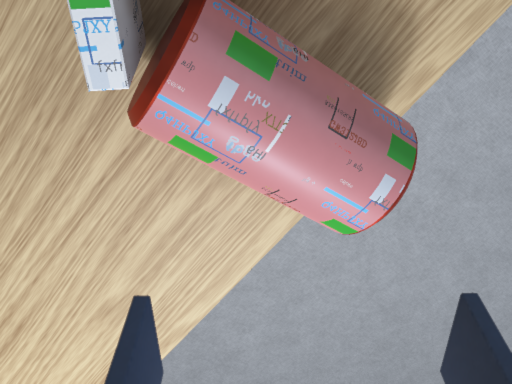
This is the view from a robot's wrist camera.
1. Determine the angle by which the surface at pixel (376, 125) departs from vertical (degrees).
34
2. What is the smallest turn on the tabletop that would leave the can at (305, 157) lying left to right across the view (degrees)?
34
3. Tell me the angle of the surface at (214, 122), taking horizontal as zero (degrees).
6
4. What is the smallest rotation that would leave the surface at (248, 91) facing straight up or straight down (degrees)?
24
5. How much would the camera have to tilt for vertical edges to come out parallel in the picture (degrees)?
57
